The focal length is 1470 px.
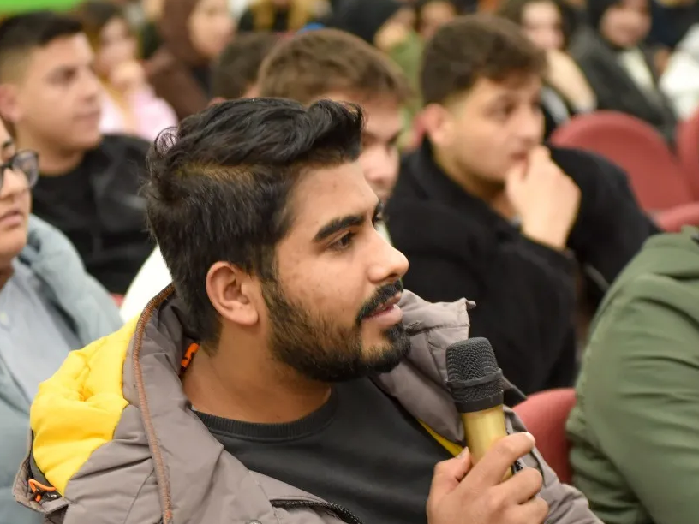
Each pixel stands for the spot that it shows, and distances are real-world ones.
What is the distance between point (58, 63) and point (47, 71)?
4 cm

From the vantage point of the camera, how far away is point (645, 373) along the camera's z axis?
212 cm

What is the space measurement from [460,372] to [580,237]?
1988 millimetres

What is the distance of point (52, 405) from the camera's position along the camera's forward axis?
1587 mm

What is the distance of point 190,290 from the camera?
5.52 feet

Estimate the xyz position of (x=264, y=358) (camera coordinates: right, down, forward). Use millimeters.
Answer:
(-96, 109, 1655)

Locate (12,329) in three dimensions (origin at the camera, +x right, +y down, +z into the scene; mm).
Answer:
(-582, 117, 2566)

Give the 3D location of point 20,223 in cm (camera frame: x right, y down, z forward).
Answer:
(-56, -7, 252)

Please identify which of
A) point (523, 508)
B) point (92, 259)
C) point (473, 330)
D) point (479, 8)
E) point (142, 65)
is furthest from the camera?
point (479, 8)

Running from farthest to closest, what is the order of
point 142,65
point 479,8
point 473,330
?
point 479,8, point 142,65, point 473,330

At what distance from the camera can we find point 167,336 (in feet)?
5.67

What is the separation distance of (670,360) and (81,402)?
922 millimetres

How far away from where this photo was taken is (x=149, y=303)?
1.72 metres

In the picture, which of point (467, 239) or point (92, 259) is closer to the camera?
point (467, 239)

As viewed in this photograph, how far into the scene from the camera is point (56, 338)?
104 inches

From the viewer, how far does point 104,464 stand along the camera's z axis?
152cm

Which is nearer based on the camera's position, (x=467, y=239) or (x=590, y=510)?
(x=590, y=510)

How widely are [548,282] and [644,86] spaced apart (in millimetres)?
4762

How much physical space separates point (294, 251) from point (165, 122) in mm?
5001

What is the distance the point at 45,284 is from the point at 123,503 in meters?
1.26

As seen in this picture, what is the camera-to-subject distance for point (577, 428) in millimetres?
2208

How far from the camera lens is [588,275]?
3.52m
